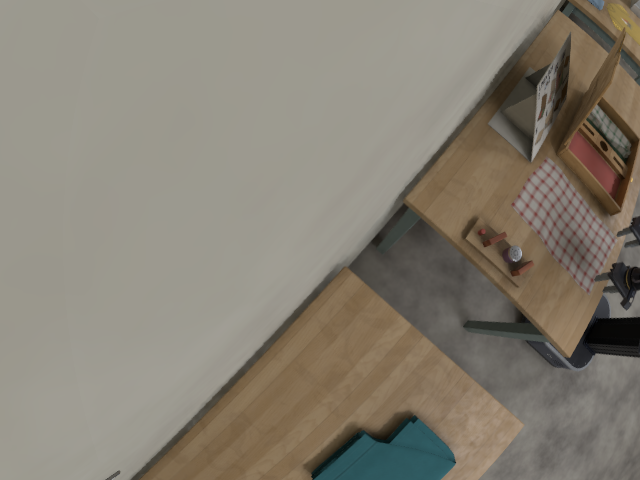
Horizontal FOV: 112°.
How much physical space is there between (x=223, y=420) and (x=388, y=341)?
0.492 meters

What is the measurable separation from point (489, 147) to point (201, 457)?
49.77 inches

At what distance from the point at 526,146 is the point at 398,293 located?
38.02 inches

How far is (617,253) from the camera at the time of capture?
826 millimetres

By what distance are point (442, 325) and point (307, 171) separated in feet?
5.306

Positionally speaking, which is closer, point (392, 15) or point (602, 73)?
point (392, 15)

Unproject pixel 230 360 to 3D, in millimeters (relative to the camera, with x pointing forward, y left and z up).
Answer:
(519, 153, -206)

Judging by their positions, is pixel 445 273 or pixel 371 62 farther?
pixel 445 273

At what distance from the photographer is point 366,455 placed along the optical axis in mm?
700

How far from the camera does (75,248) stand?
6.9cm

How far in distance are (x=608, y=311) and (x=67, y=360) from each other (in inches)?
84.37

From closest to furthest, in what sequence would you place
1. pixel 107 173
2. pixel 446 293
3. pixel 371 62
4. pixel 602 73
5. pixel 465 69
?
pixel 107 173, pixel 371 62, pixel 465 69, pixel 602 73, pixel 446 293

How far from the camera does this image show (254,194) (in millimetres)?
143

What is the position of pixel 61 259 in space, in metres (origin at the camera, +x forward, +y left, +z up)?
(0.067, 0.067, -0.005)

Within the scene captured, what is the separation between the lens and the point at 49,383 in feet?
0.299

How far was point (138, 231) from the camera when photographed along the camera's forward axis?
0.090 meters

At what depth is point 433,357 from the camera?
0.788 metres

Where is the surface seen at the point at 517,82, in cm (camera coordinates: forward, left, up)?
(96.4, -73.4, 58.5)

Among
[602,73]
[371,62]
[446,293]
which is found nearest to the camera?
[371,62]

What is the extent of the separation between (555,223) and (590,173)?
0.788ft

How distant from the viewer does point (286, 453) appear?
74.3 centimetres

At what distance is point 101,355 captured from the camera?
118mm
